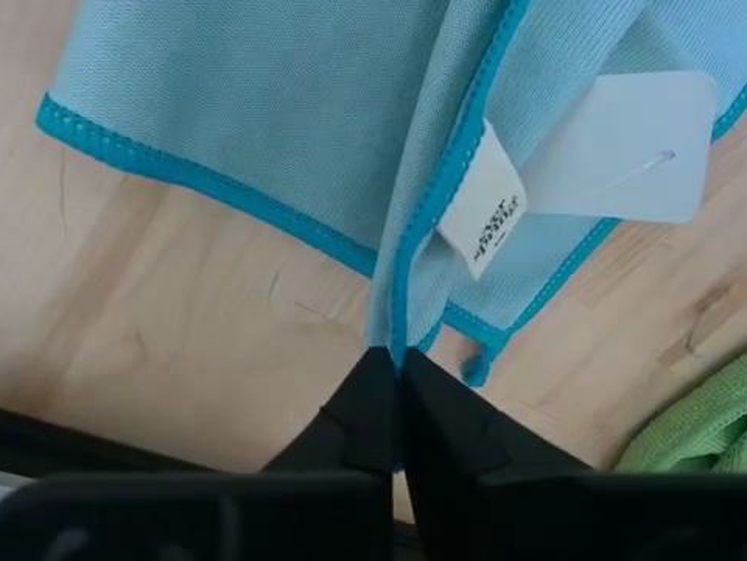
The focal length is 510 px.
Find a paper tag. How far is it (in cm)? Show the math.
Pixel: (618, 162)
Opposite edges: (612, 216), (623, 75)
Size in pixels = √((623 − 612)² + (216 − 75)²) = 141 px
Physical size ≈ 3.2 cm
Depth = focal length × physical size / size in pixels = 510 × 3.2 / 141 = 11.6 cm
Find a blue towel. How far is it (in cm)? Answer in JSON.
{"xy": [301, 108], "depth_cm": 11.6}
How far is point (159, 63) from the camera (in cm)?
9.5
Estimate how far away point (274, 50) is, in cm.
10.7
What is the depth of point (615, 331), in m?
0.18
